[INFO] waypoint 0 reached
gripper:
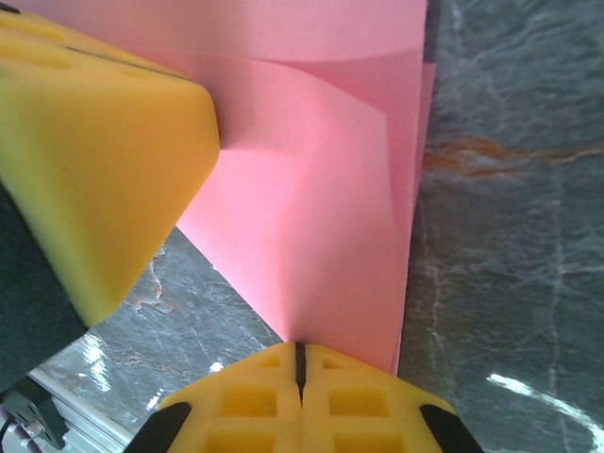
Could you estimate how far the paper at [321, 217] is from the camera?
About 69 millimeters.
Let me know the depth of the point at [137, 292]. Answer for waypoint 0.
About 121 millimeters.
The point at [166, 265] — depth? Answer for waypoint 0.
About 105 millimeters.
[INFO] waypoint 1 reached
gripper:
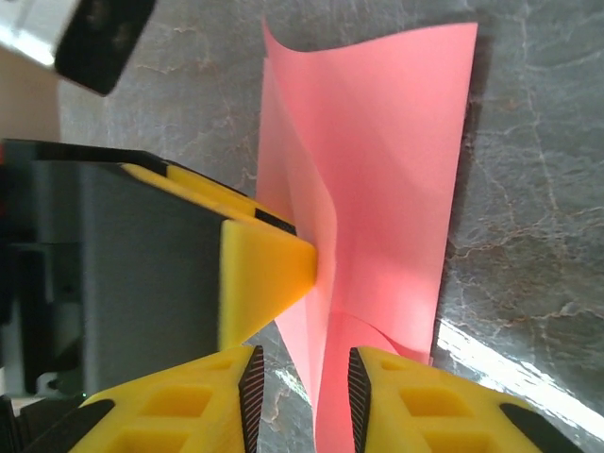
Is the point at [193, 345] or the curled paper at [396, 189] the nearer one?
The point at [193, 345].
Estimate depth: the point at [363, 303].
About 136 millimeters.
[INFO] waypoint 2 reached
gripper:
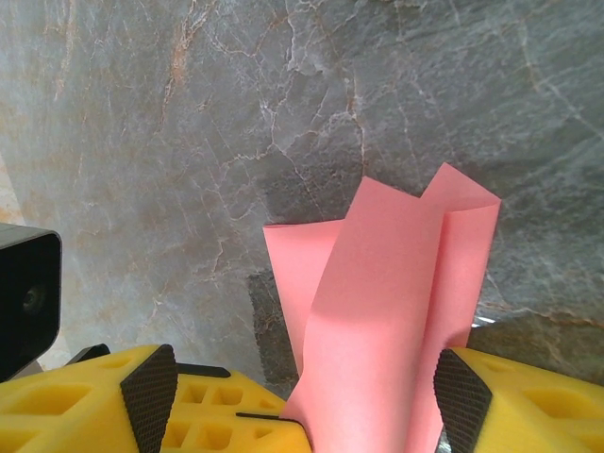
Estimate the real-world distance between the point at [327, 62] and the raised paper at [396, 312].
About 63 millimeters.
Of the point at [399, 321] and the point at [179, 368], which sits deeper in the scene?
The point at [179, 368].
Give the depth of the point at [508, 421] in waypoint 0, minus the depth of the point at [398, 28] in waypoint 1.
-42 millimeters.
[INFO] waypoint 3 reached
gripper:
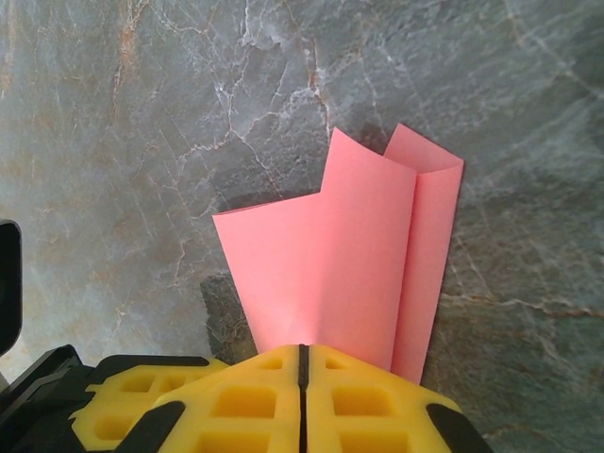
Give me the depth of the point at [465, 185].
About 67 millimeters.
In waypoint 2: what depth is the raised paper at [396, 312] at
About 82 millimeters.
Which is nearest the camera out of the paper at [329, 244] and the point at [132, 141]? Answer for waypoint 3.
The paper at [329, 244].
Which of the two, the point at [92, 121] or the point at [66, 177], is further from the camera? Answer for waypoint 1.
The point at [92, 121].
